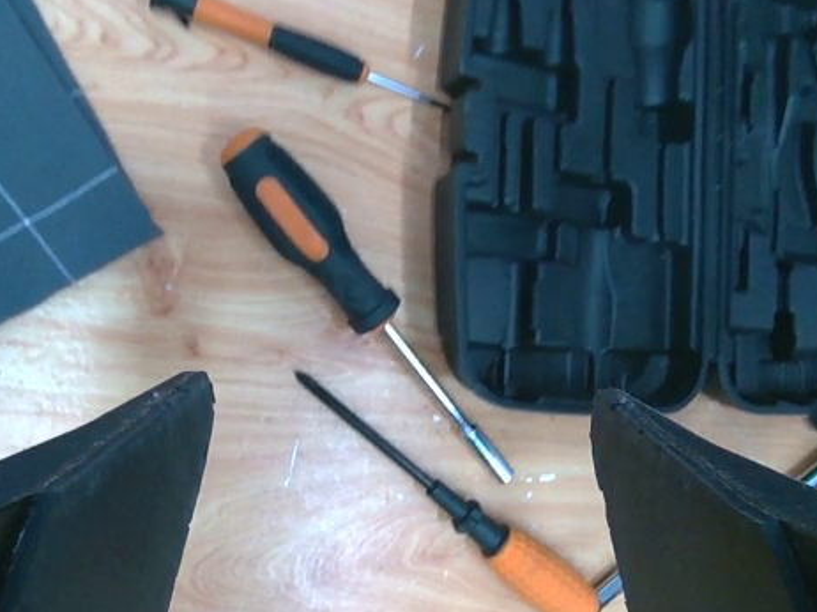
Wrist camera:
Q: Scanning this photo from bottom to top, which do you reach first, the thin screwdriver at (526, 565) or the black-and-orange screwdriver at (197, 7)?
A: The thin screwdriver.
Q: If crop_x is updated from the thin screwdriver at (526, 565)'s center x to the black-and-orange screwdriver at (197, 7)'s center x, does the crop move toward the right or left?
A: Left.
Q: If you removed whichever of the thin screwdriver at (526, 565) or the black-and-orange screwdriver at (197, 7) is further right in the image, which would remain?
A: The black-and-orange screwdriver.
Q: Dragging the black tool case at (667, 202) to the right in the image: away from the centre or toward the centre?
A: Away from the centre.
